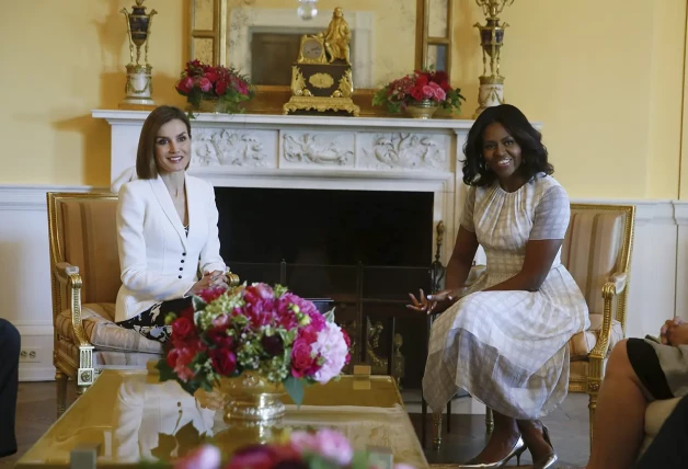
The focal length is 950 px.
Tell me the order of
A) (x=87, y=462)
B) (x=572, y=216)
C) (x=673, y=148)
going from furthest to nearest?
1. (x=673, y=148)
2. (x=572, y=216)
3. (x=87, y=462)

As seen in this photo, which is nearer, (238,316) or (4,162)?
(238,316)

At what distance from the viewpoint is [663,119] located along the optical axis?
5.18m

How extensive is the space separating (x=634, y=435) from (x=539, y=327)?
84cm

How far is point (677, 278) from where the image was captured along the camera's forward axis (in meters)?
5.20

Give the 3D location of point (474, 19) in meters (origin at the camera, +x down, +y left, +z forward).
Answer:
(-1.15, -0.70, 5.07)

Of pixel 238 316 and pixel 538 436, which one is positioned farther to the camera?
pixel 538 436

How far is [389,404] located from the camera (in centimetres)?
273

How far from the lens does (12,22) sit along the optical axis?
4.95 meters

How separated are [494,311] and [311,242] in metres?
1.94

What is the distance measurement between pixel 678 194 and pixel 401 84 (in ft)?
5.48

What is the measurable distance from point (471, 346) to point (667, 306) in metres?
2.24

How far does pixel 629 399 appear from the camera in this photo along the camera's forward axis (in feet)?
8.71

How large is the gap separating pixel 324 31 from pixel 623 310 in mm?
2109

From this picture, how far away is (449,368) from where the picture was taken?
3.45m

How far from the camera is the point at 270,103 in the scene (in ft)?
16.5

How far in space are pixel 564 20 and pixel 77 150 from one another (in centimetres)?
268

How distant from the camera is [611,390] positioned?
8.88ft

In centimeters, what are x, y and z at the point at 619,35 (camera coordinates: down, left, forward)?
(-106, -147, 507)

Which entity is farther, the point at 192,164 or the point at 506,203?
the point at 192,164

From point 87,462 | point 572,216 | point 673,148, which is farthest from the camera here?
point 673,148

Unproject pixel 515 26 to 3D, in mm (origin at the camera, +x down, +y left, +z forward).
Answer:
(-1111, -917, 5074)

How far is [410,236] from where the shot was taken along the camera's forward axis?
203 inches
